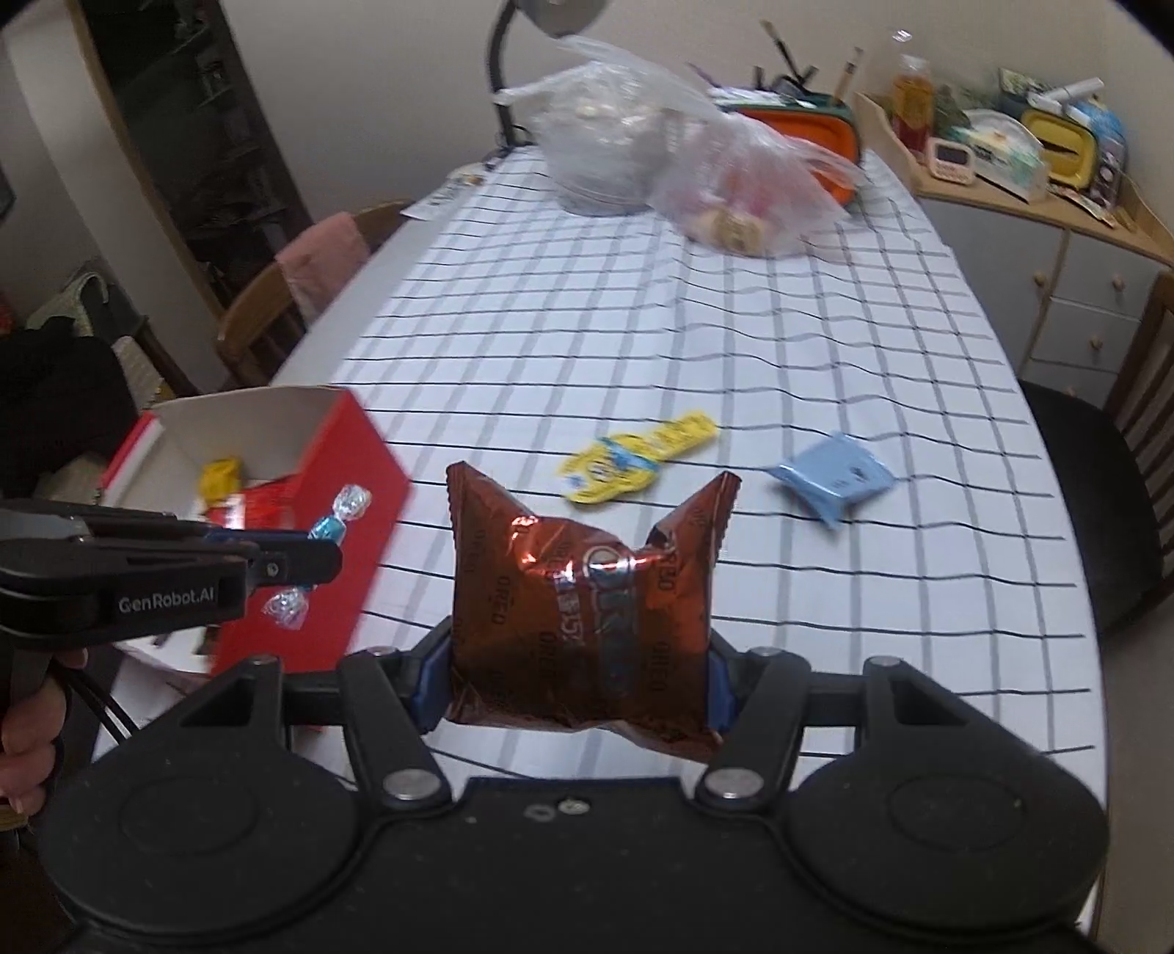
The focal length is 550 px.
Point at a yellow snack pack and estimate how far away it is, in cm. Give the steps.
Position in the image: (617, 465)
Opposite edges: (562, 483), (717, 433)
Apparent size = sqrt((717 - 562)**2 + (483 - 433)**2) = 163 px
Physical size ~ 11.7 cm
Depth = focal length * physical size / apparent size = 550 * 11.7 / 163 = 39.5 cm
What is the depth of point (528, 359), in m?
0.490
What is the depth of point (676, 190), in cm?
55.9
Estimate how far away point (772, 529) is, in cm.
33.8
